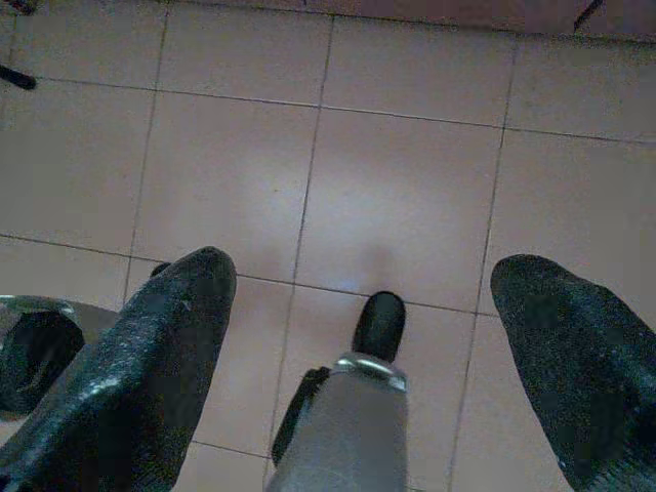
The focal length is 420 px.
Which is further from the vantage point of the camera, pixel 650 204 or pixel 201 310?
pixel 650 204

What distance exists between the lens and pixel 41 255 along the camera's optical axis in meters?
0.718

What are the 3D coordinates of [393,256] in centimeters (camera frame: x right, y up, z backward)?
(10.1, -2.6, -65.6)

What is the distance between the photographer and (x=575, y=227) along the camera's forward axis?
627 mm

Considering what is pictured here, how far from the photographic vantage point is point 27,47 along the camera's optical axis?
0.731 meters

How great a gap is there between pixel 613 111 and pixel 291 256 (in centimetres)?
54.0

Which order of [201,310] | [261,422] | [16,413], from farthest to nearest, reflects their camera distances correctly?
[261,422], [16,413], [201,310]

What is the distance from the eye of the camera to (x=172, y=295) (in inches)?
2.82

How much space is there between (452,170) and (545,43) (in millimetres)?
239

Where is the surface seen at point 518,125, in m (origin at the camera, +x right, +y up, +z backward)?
(0.292, 0.177, -0.637)

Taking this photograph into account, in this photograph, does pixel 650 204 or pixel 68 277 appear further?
pixel 68 277

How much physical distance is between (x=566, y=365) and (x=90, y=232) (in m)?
0.783

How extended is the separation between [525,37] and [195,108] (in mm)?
539

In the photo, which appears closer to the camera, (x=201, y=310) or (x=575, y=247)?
(x=201, y=310)

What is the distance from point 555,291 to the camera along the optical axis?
0.077 meters

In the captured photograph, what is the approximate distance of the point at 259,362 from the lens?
67.4 cm

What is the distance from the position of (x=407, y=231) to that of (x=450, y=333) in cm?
17.3

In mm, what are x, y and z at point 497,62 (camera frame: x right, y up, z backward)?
(262, 278, -641)

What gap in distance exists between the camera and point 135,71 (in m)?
0.708

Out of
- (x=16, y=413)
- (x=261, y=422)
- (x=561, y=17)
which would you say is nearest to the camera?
(x=16, y=413)

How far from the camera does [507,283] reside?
0.096 m

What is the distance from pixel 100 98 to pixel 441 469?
0.833 m

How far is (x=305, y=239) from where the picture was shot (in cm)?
67.0
